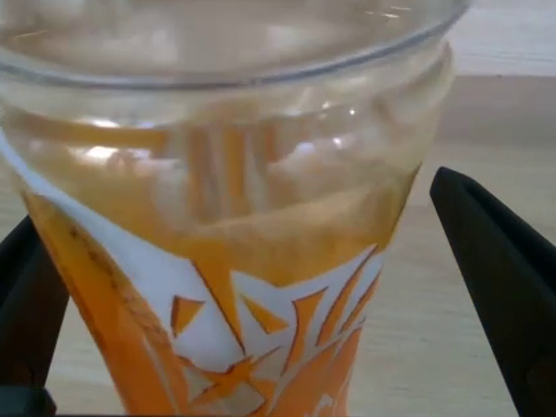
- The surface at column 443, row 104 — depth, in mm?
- 373 millimetres
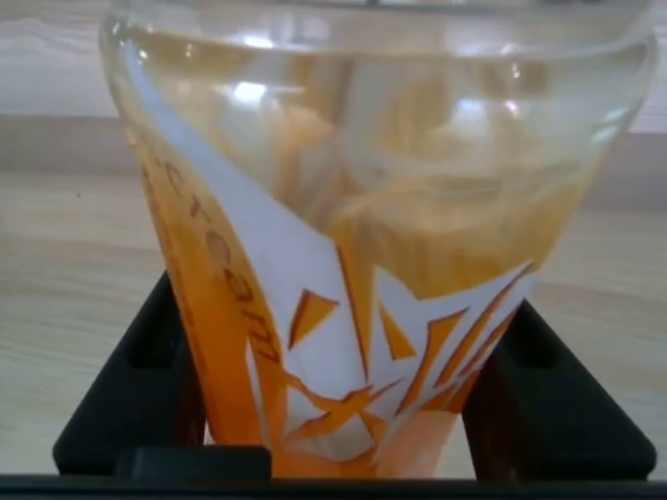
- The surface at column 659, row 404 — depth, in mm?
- 193 millimetres
